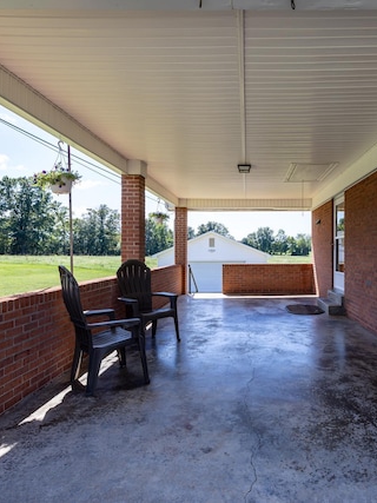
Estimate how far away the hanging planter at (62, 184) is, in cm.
444.1
